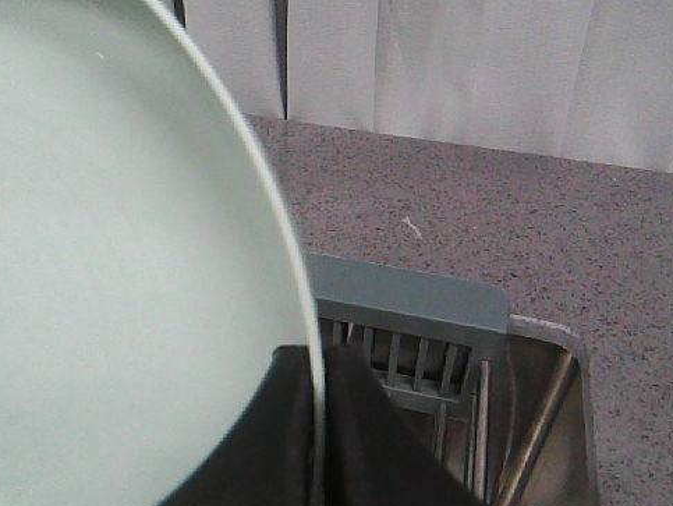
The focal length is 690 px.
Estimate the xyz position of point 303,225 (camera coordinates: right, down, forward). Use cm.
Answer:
(-2.3, -1.9, 47.0)

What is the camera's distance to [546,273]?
0.44 m

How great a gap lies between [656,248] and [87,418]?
1.328ft

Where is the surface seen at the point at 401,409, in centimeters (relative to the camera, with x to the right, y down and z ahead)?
(4.1, 9.7, 42.9)

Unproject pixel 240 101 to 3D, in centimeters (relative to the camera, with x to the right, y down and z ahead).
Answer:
(-8.1, -12.8, 57.0)

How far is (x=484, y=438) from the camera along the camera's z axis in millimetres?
372

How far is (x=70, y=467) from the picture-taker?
15.9 centimetres

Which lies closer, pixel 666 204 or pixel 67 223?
pixel 67 223

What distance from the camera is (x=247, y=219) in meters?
0.13

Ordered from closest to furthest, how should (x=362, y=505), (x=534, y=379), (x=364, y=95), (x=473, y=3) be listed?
(x=362, y=505)
(x=534, y=379)
(x=473, y=3)
(x=364, y=95)

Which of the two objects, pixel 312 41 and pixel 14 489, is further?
pixel 312 41

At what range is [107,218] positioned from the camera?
0.15 meters

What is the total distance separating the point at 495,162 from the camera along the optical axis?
1.747 feet

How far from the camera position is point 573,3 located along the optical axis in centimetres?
46.7

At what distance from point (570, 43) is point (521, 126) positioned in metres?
0.07

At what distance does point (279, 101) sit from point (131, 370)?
1.424 feet

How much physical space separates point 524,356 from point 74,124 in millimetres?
322

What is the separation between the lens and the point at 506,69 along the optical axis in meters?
0.51

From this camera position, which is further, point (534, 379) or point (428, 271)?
point (428, 271)

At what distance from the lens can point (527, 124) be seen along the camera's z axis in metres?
0.53

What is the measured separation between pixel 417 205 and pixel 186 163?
0.36m

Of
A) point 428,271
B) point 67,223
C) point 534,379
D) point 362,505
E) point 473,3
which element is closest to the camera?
point 362,505

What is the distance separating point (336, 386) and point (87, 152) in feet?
0.28
